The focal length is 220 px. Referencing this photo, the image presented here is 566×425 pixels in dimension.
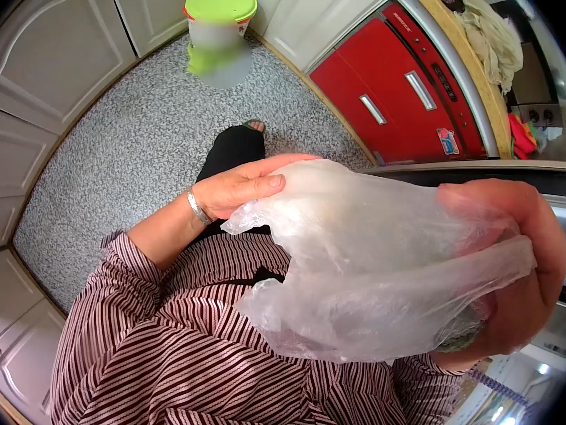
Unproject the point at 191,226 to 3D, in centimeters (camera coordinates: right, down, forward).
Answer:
(-12.6, 1.9, 28.3)

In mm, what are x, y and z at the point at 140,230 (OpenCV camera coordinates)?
(-201, 25, 260)

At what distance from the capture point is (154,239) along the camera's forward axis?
26.2 cm

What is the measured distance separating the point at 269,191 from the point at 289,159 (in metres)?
0.072

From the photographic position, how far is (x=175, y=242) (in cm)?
27.9

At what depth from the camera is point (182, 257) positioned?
0.353 meters

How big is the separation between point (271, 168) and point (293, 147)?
0.708 meters

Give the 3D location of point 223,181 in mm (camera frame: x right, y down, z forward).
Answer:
(-73, -38, 259)

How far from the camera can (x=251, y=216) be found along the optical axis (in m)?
0.230

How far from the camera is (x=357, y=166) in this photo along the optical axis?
1.064 meters

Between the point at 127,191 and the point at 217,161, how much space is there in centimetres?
56.3

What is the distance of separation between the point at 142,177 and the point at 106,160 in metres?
0.200

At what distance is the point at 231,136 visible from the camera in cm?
46.1

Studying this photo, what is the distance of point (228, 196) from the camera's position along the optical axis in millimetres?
255

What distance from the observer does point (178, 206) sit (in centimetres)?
27.1

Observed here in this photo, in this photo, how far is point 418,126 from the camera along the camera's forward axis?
65.0cm
